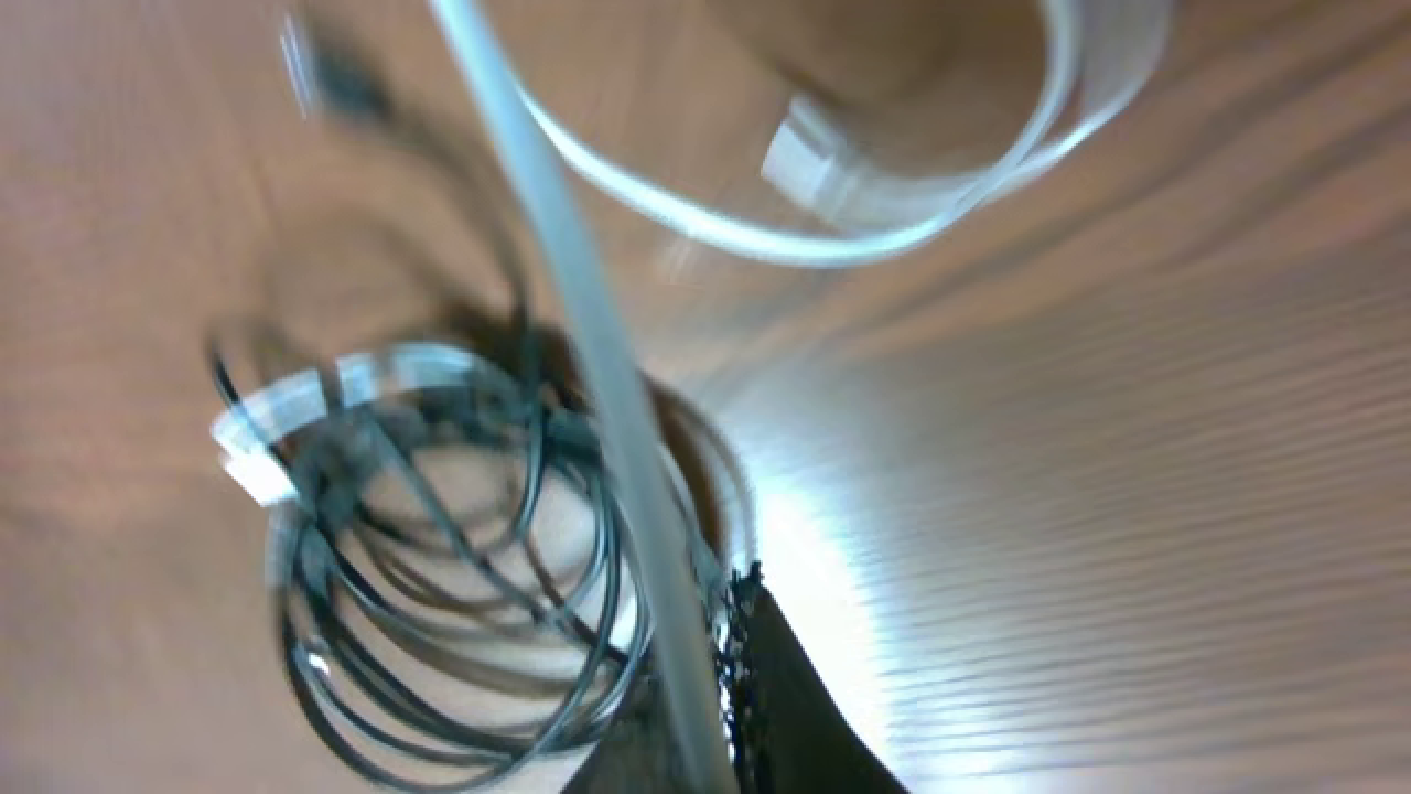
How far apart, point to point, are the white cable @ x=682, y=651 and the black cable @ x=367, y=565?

9.0 in

